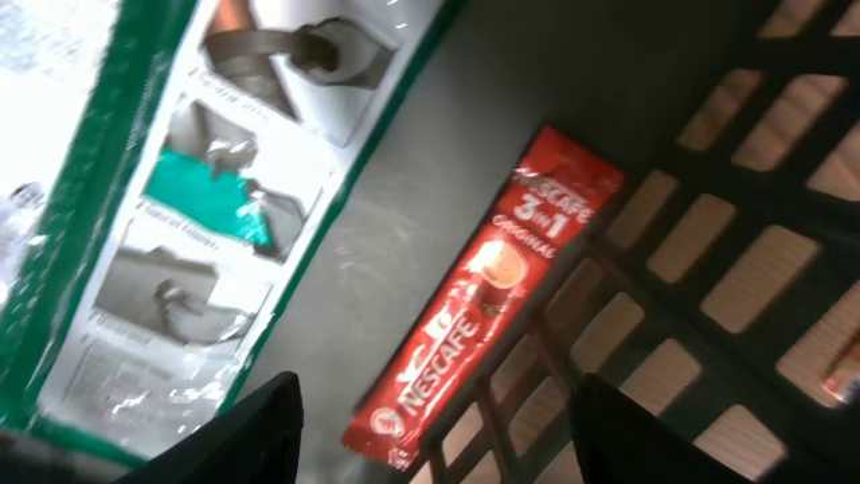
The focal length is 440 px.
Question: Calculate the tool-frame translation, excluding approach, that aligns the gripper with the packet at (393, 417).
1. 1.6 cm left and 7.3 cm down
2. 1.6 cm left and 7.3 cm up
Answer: 1. 1.6 cm left and 7.3 cm down

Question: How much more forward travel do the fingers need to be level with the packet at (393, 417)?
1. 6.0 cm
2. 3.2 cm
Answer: 1. 6.0 cm

